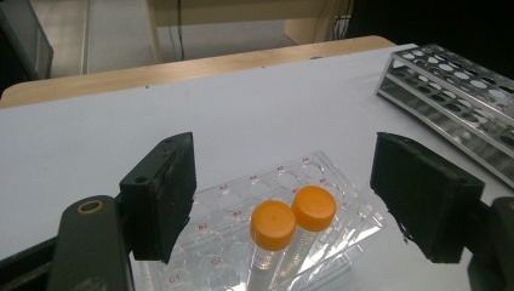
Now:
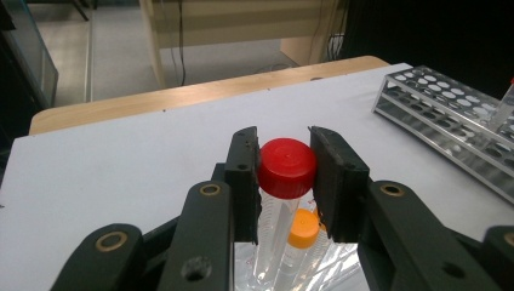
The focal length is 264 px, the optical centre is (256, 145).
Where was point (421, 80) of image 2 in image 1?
[431, 59]
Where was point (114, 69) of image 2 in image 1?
[112, 48]
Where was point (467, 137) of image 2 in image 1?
[479, 123]
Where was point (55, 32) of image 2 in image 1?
[51, 8]
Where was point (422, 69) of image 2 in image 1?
[432, 48]
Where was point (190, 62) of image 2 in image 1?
[190, 42]
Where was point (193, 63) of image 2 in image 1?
[193, 44]
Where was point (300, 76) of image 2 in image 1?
[298, 55]
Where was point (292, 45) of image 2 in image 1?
[297, 27]
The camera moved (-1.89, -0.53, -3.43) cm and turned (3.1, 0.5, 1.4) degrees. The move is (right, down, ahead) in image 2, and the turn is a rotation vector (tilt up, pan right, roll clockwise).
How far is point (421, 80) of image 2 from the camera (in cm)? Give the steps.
Same point in image 1: (431, 59)
Lens distortion: small
Corrected for the turn = (431, 59) rotated by (-3.1, -0.5, -1.4) degrees = (423, 71)
Shift in y = 71 - 80 = -9 px, too small to triangulate
Depth by eye ≈ 42.3 cm
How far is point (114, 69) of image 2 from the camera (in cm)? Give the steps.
Same point in image 1: (112, 48)
Lens distortion: small
Corrected for the turn = (112, 48) rotated by (-3.1, -0.5, -1.4) degrees = (109, 67)
Shift in x = 109 - 114 = -5 px, too small to triangulate
Depth by eye ≈ 195.3 cm
